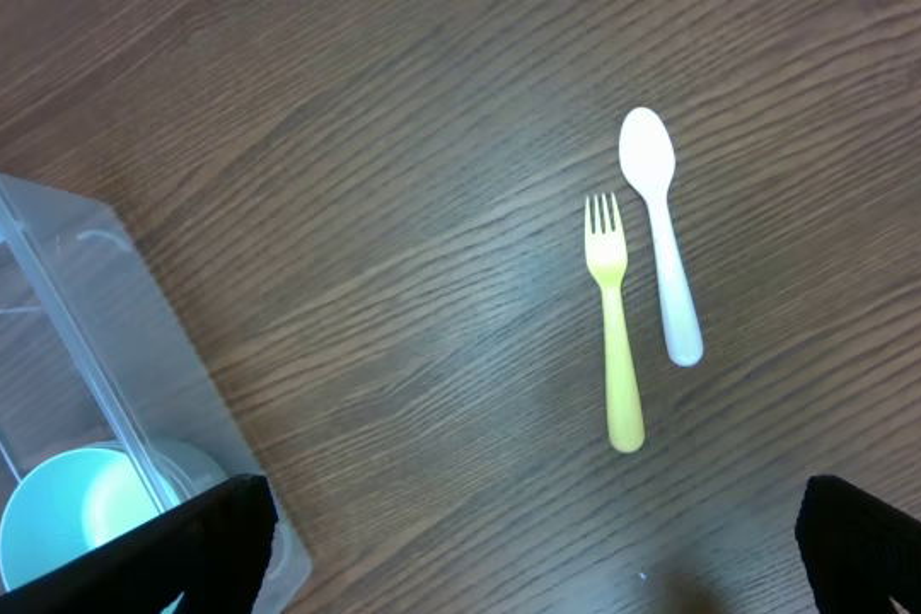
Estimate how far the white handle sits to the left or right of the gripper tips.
Right: 3.6 inches
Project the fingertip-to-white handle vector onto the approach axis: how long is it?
9.4 inches
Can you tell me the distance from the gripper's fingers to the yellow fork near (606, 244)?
10.5 inches
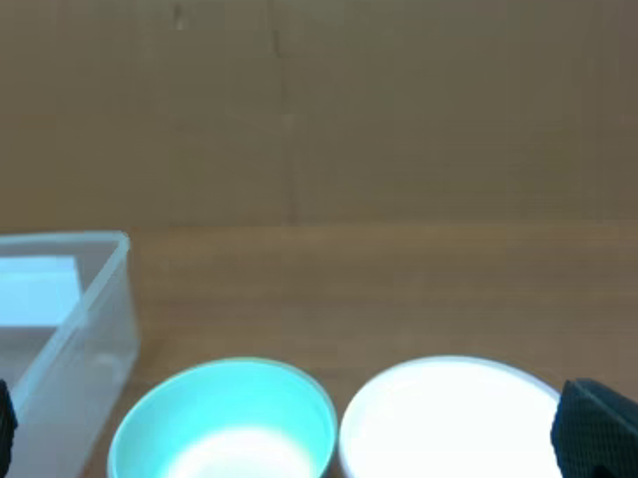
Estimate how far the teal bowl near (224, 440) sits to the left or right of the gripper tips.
Left: 1.3 inches
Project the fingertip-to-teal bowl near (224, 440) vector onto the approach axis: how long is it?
7.6 inches
